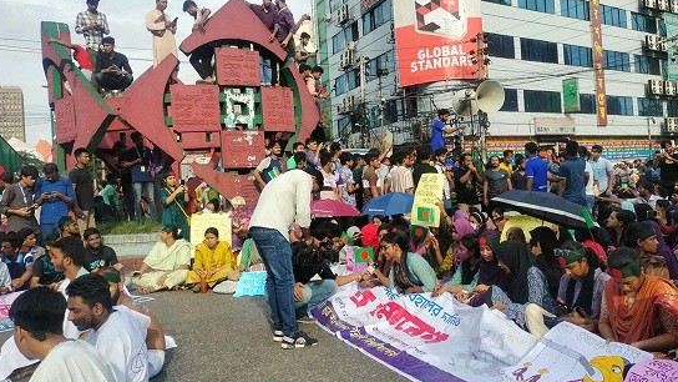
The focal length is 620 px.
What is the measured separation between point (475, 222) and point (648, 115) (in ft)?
124

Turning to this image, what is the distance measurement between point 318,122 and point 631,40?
33.7 m

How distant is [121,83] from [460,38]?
2068cm

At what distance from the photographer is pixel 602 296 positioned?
4.90m

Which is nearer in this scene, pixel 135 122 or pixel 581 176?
pixel 581 176

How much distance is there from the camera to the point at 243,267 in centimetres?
995

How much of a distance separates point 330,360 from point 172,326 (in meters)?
2.52

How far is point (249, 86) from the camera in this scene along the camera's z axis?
13.4 meters

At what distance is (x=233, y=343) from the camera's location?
20.1 ft

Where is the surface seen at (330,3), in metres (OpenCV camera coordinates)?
(-0.55, -12.94, 43.21)

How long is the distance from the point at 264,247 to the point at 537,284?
2.51 metres

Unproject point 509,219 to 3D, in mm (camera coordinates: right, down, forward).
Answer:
(2149, 354, 7803)

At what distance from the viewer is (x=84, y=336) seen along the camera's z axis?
4310 millimetres

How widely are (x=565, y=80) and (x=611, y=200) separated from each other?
1121 inches

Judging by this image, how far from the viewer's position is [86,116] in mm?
12905

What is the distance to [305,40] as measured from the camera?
51.1 feet

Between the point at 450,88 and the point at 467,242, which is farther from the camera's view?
the point at 450,88

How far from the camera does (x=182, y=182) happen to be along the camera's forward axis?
39.5 ft

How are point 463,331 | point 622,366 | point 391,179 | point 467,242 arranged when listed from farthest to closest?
point 391,179 > point 467,242 > point 463,331 > point 622,366

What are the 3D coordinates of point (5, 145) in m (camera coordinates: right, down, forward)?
(-7.35, -1.00, 14.06)

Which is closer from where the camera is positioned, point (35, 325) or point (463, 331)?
point (35, 325)

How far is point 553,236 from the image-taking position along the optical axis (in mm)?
6442

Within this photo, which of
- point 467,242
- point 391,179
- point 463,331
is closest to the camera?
point 463,331
